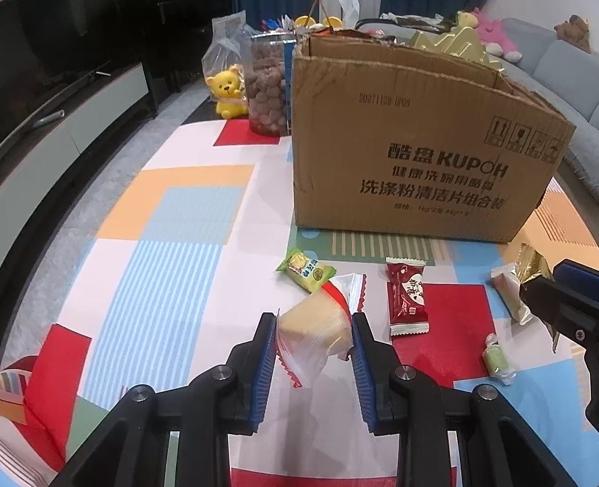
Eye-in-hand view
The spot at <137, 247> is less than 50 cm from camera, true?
yes

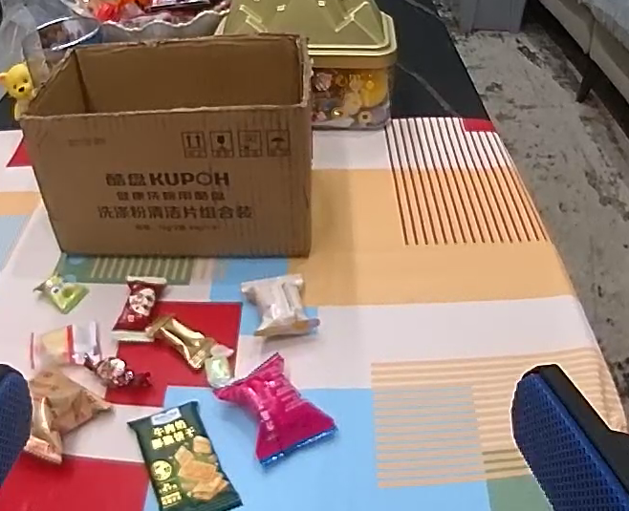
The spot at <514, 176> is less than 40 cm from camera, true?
no

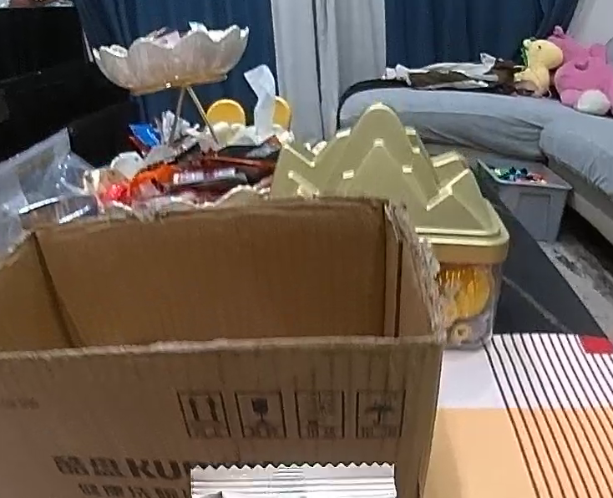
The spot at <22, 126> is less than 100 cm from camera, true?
no

